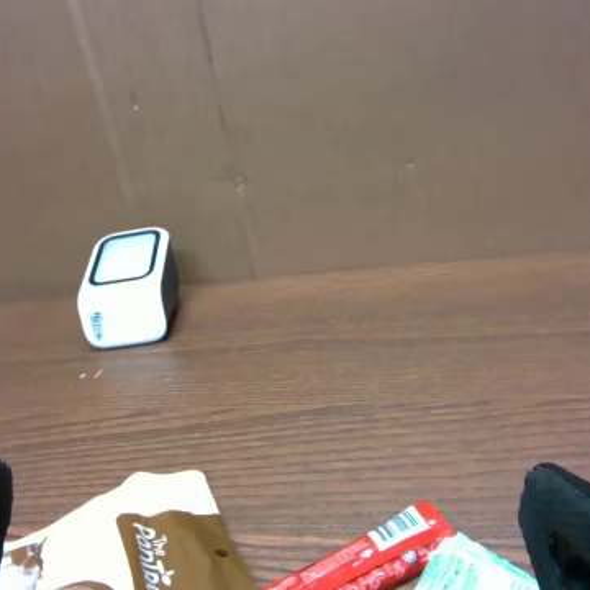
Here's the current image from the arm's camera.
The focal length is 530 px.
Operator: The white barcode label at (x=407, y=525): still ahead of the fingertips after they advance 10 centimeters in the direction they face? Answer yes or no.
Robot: Yes
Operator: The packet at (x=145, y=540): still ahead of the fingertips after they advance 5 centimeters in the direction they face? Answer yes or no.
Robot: Yes
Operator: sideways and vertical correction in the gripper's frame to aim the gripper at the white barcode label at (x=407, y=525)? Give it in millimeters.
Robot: Shift 75 millimeters to the right and 165 millimeters down.
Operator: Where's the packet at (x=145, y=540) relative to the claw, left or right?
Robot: I'd say left.
